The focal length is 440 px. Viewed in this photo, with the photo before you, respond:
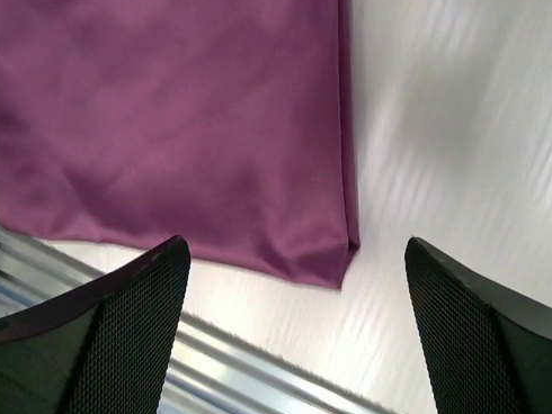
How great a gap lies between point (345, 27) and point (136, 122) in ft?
0.43

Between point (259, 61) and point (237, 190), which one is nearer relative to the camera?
point (259, 61)

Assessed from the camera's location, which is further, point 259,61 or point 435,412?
point 435,412

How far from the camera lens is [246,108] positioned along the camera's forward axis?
222mm

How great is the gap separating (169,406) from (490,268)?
273 mm

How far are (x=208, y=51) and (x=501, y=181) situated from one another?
151mm

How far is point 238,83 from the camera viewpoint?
218 millimetres

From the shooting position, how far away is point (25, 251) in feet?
1.17

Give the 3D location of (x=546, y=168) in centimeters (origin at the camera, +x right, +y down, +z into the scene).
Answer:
(11.3, -1.6, 17.7)

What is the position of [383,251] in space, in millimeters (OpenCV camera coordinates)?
(55, 23, 225)

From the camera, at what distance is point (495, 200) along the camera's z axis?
0.19 meters

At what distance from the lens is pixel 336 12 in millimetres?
183

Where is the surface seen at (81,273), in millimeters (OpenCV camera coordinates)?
(-144, 50, 339)

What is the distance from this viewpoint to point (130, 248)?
301mm

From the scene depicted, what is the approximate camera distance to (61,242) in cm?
33.1

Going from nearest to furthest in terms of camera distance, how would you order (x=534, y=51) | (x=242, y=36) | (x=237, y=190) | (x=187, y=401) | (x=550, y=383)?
(x=550, y=383) → (x=534, y=51) → (x=242, y=36) → (x=237, y=190) → (x=187, y=401)

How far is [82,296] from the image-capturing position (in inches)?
3.74

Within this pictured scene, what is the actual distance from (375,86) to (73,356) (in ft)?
0.53

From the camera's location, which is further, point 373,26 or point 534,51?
point 373,26

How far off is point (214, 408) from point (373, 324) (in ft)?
0.52

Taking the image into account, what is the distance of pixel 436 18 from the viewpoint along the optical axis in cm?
17.2

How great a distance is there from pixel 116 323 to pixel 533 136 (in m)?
0.17

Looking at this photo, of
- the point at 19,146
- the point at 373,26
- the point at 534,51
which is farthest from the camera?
the point at 19,146
